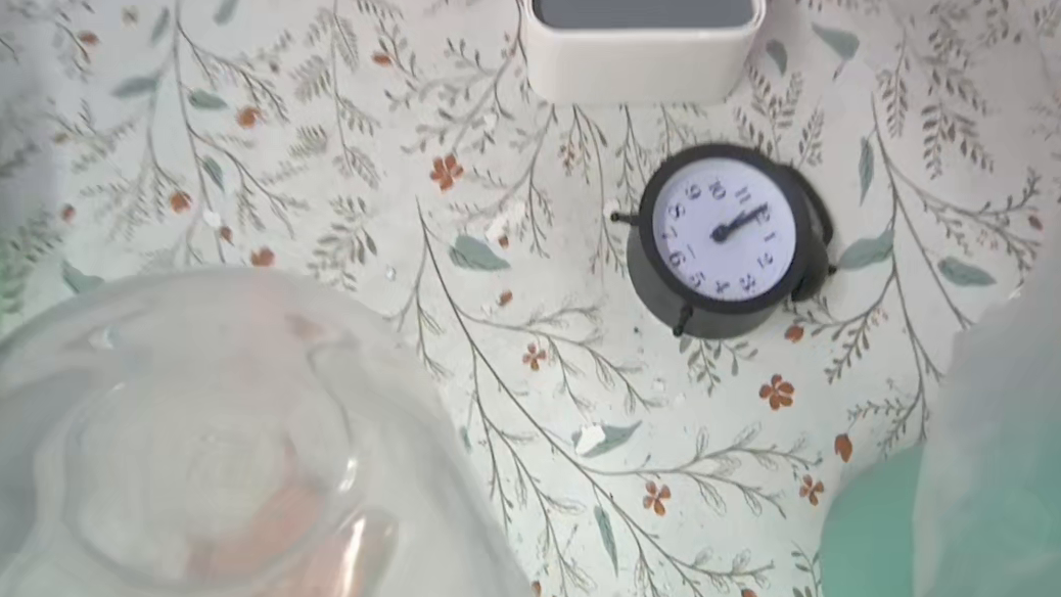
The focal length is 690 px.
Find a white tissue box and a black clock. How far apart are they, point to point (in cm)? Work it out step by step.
White tissue box: pixel (615, 46), depth ≈ 34.9 cm
Black clock: pixel (732, 225), depth ≈ 34.5 cm
Offset in the image plane ≈ 10.3 cm
Depth offset = 34.9 − 34.5 = 0.4 cm
Distance = √(offset in the image plane² + depth offset²) = √(10.3² + 0.4²) = 10.3 cm
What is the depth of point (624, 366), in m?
0.35
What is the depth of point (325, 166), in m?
0.38
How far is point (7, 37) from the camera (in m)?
0.40
